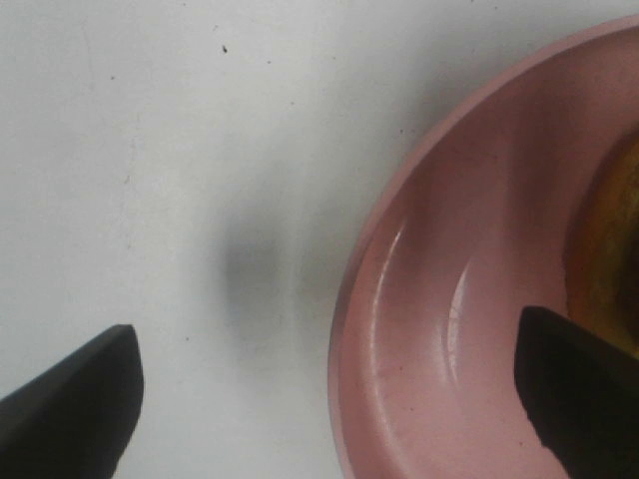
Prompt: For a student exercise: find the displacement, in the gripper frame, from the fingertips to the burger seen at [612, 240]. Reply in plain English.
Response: Approximately 10.2 centimeters right, 0.4 centimeters up and 5.7 centimeters forward.

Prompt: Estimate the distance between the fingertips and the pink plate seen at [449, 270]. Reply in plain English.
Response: About 7.2 centimeters straight-line.

